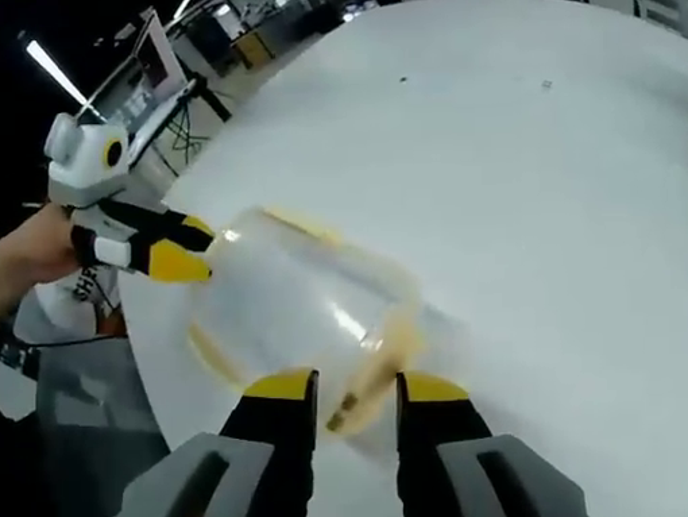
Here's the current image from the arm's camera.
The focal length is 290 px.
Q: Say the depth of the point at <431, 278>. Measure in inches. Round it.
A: around 8 inches
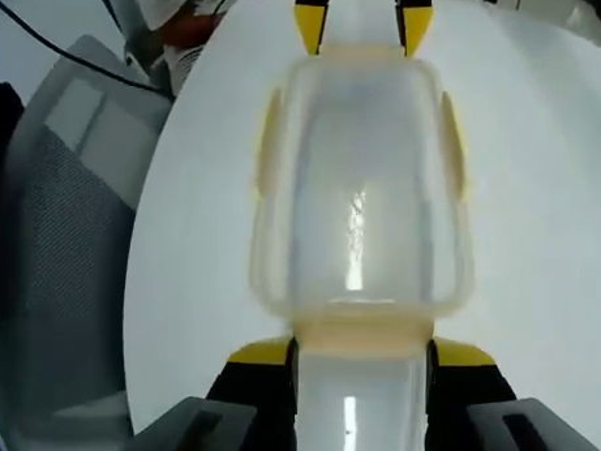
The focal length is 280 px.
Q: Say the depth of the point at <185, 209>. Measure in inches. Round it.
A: around 10 inches
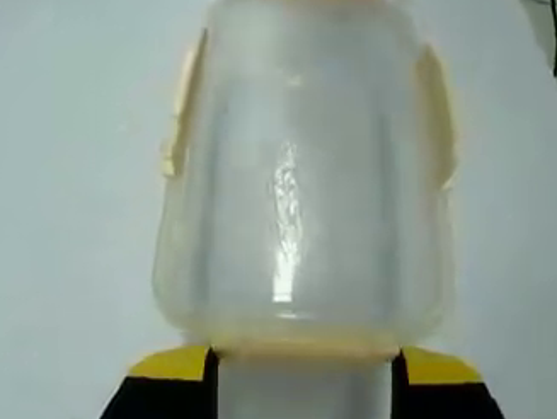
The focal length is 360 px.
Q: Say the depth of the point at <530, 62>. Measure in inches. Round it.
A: around 10 inches
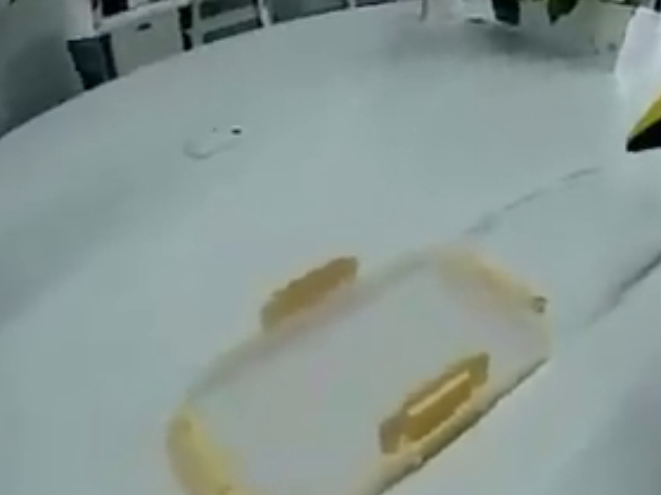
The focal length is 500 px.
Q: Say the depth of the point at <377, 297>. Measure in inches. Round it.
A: around 11 inches
